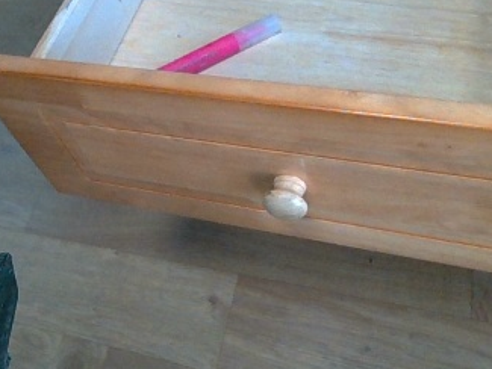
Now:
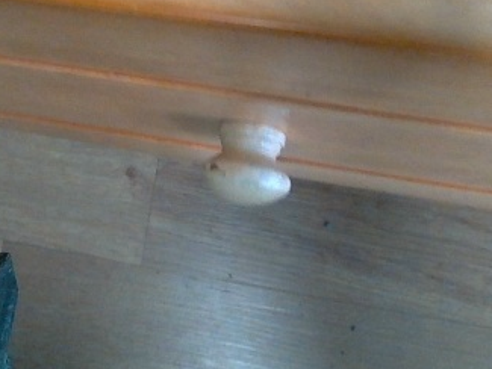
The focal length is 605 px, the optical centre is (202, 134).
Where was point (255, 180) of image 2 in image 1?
[288, 198]
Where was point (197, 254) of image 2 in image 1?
[261, 368]
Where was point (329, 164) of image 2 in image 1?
[333, 213]
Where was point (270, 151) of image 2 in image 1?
[298, 190]
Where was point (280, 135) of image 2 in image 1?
[303, 182]
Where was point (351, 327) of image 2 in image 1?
out of view
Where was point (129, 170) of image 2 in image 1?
[211, 297]
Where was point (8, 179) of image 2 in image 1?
[118, 299]
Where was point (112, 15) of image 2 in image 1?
[230, 103]
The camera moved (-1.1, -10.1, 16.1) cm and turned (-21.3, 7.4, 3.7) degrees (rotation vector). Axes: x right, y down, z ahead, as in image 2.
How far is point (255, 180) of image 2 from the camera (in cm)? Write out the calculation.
Match in image 1: (288, 198)
Lens distortion: small
Without the rotation = (288, 198) rotated by (21.3, -7.4, -3.7) degrees = (206, -34)
Disparity in y = -34 − 180 = -214 px
Pixels from centre = -34 − 134 = -168 px
Depth = (focal length × move down − pixels from centre × move ahead) ÷ disparity = (605 × (-10.1) − (-168) × 16.1) ÷ (-214) = (-6110.5 − (-2704.8)) ÷ (-214) = -3405.7 ÷ (-214) = 15.9 cm
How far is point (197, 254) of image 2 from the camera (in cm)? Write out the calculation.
Match in image 1: (261, 368)
Lens distortion: small
Without the rotation = (261, 368) rotated by (21.3, -7.4, -3.7) degrees = (187, 130)
Disparity in y = 130 − 254 = -124 px
Pixels from centre = 130 − 134 = -4 px
Depth = (focal length × move down − pixels from centre × move ahead) ÷ disparity = (605 × (-10.1) − (-4) × 16.1) ÷ (-124) = (-6110.5 − (-64.4)) ÷ (-124) = -6046.1 ÷ (-124) = 48.8 cm
